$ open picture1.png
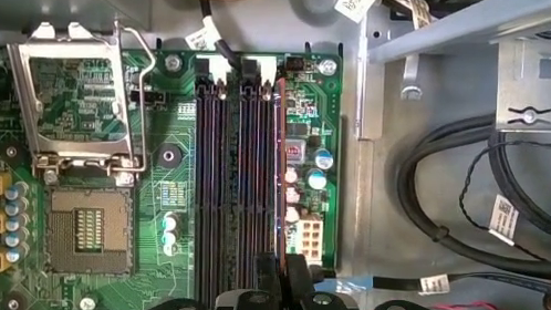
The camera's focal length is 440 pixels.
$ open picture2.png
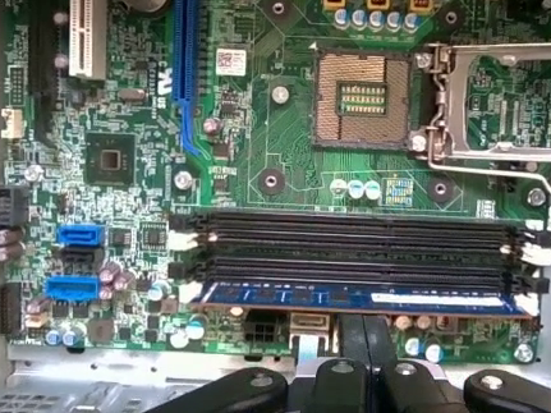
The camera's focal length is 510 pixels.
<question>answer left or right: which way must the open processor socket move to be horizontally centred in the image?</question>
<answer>left</answer>
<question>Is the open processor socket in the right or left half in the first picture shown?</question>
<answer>left</answer>
